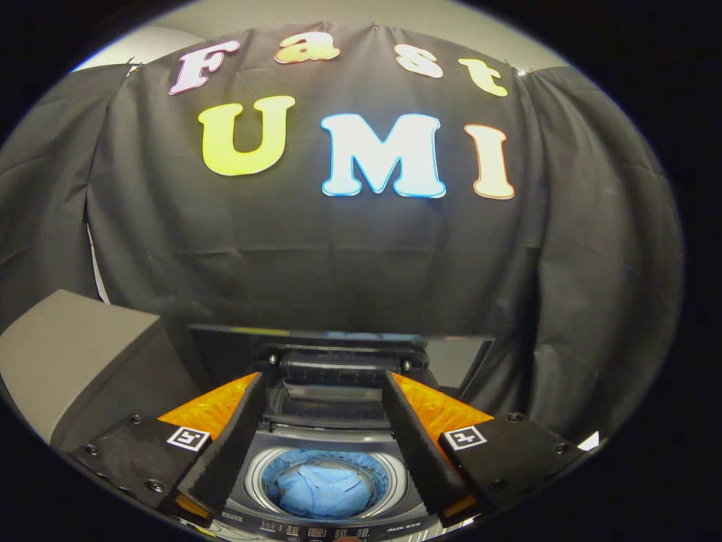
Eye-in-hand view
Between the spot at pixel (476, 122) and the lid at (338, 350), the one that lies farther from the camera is the spot at pixel (476, 122).
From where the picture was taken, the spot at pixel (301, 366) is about 237 mm away.
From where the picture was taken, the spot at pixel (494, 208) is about 692 mm away.
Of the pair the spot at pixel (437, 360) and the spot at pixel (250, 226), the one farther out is the spot at pixel (250, 226).
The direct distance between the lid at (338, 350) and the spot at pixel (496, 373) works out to 991 mm.
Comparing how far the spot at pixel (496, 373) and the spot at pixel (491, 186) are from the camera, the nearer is the spot at pixel (491, 186).
